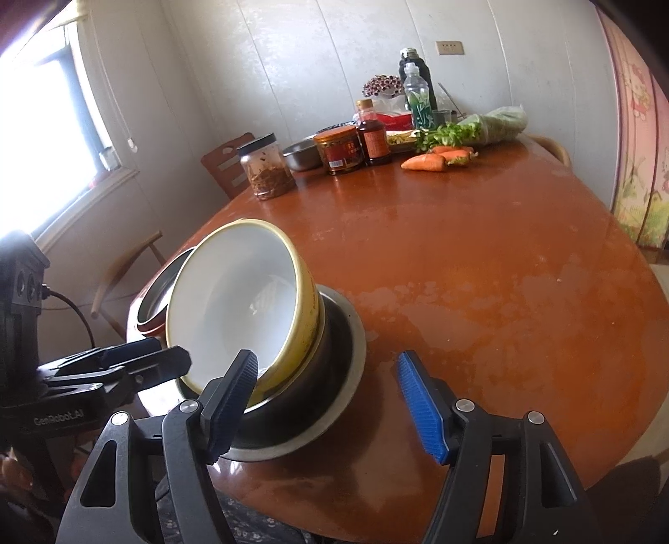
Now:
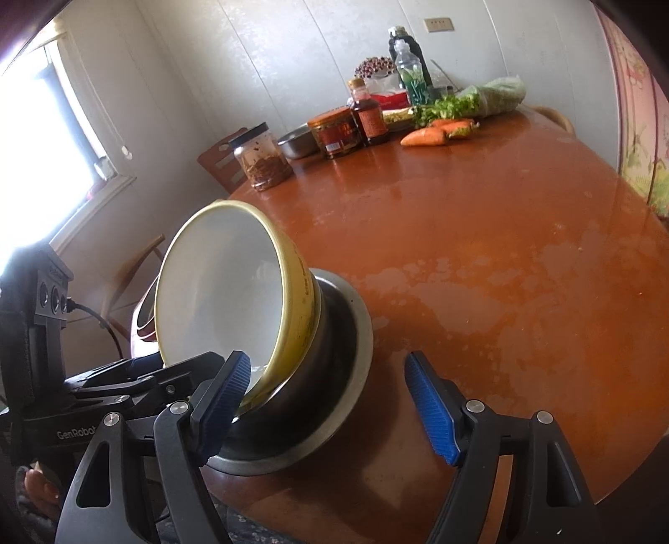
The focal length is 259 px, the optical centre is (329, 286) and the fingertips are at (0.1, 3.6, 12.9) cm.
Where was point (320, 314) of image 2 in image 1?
[324, 325]
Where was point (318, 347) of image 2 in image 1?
[320, 353]
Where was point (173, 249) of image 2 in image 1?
[192, 257]
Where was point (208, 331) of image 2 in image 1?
[215, 333]
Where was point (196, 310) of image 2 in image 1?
[206, 314]
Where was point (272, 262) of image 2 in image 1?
[286, 278]
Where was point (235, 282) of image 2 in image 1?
[247, 288]
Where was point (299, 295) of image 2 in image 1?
[308, 308]
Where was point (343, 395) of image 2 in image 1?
[338, 395]
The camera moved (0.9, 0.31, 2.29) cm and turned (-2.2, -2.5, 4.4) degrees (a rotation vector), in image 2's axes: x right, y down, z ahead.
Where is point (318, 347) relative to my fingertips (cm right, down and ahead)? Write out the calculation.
Match in image 1: (320, 353)
Lens distortion: small
With the camera's turn undone = (320, 353) rotated by (2.2, 2.5, -4.4) degrees = (336, 343)
Disparity in x = 336 - 318 = 18 px
Pixels from centre = 336 - 329 = 7 px
Depth = (focal length × move right - pixels from centre × move ahead) / disparity = (259 × 0.9 - 7 × 2.29) / 18 = (233.1 - 16.03) / 18 = 217.07 / 18 = 12.1 cm
Right of the camera = (x - centre x) × depth / focal length = (318 - 329) × 12.1 / 259 = -0.5 cm
Down from the camera = (y - centre y) × depth / focal length = (347 - 286) × 12.1 / 259 = 2.8 cm
Offset = (right, down, depth) - fingertips = (-0.5, 2.8, 12.1) - (0.1, 3.6, 12.9) = (-0.6, -0.8, -0.8) cm
Is that point where the fingertips would close? yes
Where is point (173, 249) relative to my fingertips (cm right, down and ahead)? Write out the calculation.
Match in image 1: (192, 257)
Lens distortion: too large to triangulate
Estimated depth ≈ 15.0 cm
Right of the camera ≈ -10.6 cm
Down from the camera ≈ -2.5 cm
Offset = (right, down, depth) - fingertips = (-10.6, -2.5, 15.0) - (0.1, 3.6, 12.9) = (-10.7, -6.1, 2.1) cm
Is that point where the fingertips would close? no
